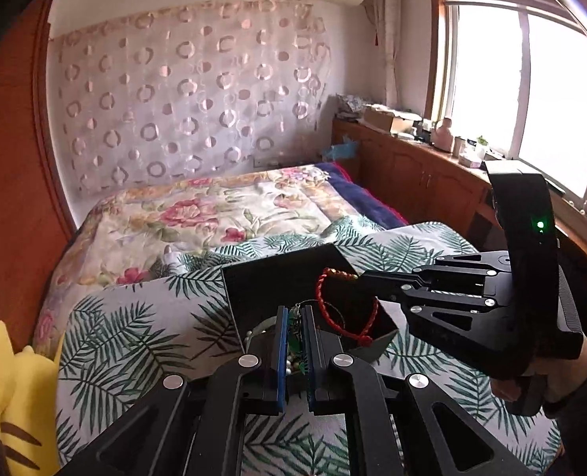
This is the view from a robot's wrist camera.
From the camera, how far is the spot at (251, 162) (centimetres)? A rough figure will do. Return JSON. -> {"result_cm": 203}
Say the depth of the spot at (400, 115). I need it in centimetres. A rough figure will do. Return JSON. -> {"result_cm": 147}
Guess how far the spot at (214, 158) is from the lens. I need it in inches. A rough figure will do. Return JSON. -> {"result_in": 74}
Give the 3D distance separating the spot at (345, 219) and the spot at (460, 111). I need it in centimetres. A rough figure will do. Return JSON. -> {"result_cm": 155}
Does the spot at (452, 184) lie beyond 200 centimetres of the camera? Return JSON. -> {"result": false}
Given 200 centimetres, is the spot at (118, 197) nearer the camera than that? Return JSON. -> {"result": true}
